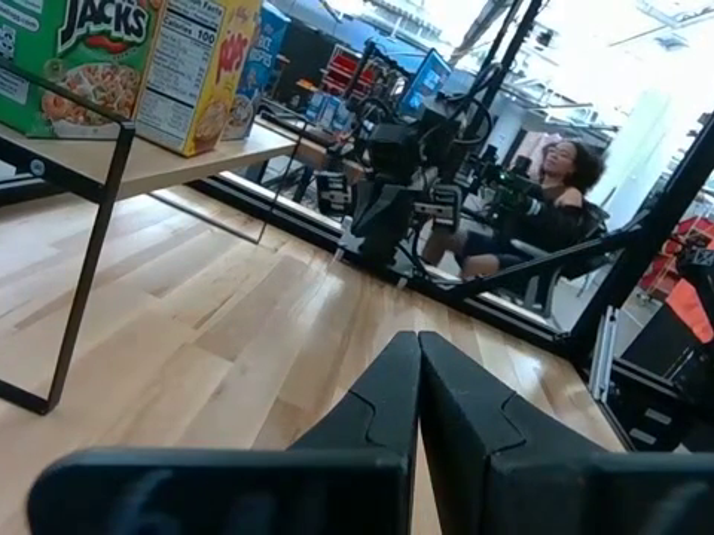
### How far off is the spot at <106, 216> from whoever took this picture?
25.1 centimetres

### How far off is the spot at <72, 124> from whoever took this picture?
27.4 centimetres

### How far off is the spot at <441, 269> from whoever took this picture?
80.9 centimetres

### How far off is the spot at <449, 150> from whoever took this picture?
61.7 centimetres

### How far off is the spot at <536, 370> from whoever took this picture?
68.2 centimetres

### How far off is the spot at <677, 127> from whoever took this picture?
447.1 centimetres

